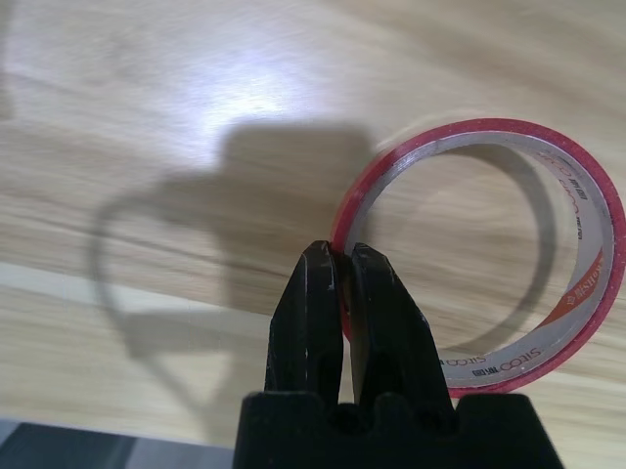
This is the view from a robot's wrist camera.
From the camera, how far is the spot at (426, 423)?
0.064 m

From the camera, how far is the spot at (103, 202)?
0.127 m

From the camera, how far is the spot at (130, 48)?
0.121 m

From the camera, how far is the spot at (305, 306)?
0.089 m

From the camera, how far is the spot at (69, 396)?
0.135 m

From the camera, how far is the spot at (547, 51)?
0.136 m

